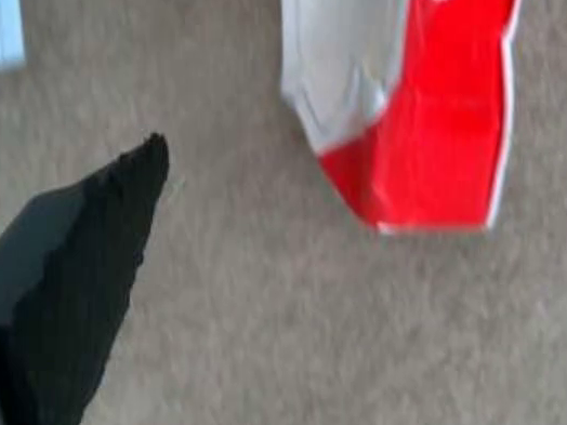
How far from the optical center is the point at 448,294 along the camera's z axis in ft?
0.724

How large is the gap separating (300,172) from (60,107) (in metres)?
0.078

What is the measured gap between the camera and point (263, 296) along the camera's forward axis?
197mm

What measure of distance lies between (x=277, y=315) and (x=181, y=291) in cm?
3.6

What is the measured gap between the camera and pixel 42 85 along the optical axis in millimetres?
162

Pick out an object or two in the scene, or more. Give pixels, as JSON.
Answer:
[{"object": "red-and-white carton", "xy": [412, 15]}]

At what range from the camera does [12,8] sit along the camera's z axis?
0.138 m

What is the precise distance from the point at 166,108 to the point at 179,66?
1.1 centimetres

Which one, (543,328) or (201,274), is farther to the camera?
(543,328)

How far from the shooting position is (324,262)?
7.90 inches

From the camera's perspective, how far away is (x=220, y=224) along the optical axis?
0.186 metres

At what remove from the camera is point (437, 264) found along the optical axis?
0.216 metres

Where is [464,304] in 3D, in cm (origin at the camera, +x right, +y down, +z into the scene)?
(7.9, 3.0, 22.4)

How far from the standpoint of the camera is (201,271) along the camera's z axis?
18.8 centimetres

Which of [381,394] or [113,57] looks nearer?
[113,57]

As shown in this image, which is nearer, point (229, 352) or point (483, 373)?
point (229, 352)

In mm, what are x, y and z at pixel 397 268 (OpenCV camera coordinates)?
(46, 17, 211)

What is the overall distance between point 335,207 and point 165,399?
7.9cm
